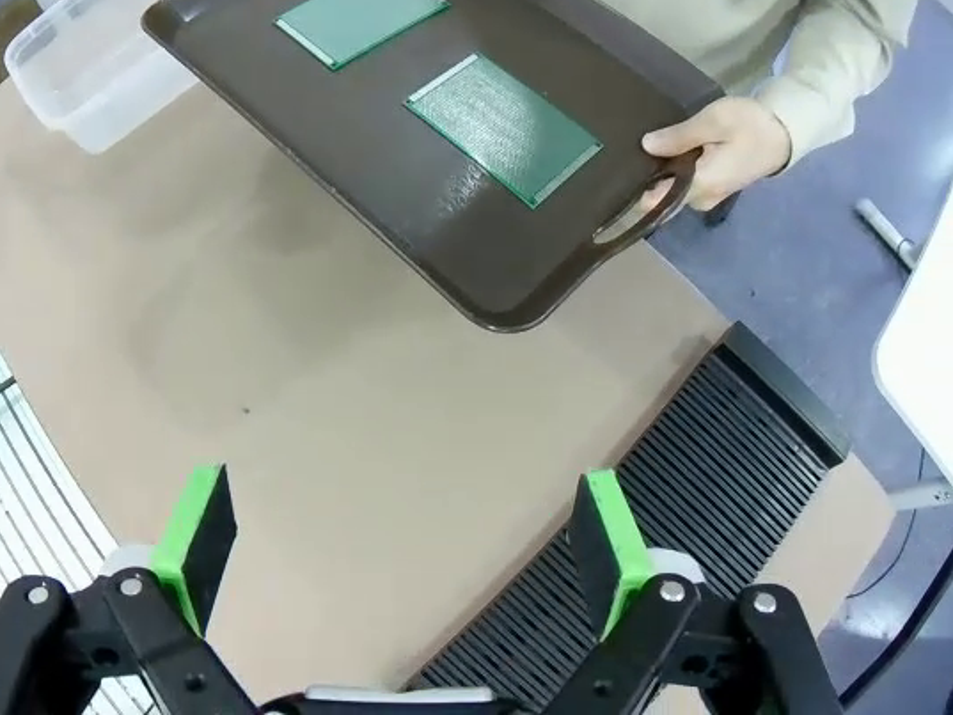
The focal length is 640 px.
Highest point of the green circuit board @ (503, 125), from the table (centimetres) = 21.9
